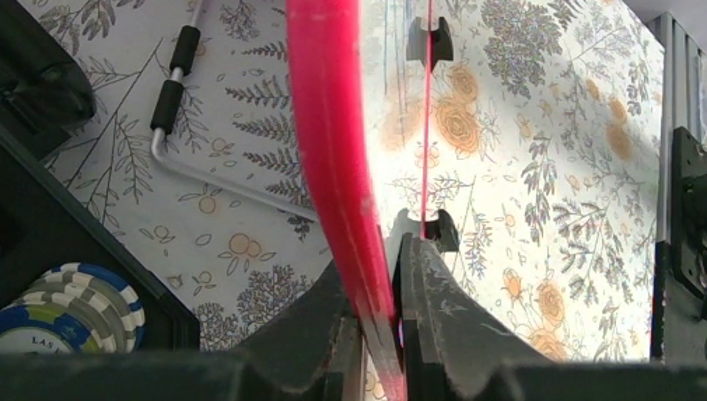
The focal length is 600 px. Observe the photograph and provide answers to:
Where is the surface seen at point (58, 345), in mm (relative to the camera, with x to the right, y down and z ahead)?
(-88, 43, 189)

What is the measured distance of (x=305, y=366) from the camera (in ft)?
0.240

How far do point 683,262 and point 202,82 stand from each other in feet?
1.459

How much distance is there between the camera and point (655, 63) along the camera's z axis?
2.207 ft

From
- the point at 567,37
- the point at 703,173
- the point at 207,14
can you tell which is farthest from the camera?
the point at 703,173

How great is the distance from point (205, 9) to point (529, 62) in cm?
29.6

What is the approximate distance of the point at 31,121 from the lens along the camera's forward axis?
0.231 meters

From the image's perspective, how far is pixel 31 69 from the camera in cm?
24.3

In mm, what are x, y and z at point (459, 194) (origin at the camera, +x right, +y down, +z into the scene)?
(72, -4, 400)

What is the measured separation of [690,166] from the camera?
59.8 centimetres

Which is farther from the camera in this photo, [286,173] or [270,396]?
[286,173]

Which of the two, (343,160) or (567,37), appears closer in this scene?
(343,160)

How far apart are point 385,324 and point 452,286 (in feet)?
0.056

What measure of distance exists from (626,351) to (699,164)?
278 mm

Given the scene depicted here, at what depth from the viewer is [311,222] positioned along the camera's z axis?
324mm

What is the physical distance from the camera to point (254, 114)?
1.070ft

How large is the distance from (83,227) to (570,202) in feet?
1.221

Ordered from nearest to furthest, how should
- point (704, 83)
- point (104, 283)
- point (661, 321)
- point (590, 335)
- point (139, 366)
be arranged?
1. point (139, 366)
2. point (104, 283)
3. point (590, 335)
4. point (661, 321)
5. point (704, 83)

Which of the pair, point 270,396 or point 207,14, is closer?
point 270,396

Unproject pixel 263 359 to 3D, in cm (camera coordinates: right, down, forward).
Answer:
(-1.1, 1.9, 7.6)

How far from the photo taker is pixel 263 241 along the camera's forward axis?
0.305 meters

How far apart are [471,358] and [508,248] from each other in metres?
0.345

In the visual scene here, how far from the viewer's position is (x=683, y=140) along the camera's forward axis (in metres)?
0.612
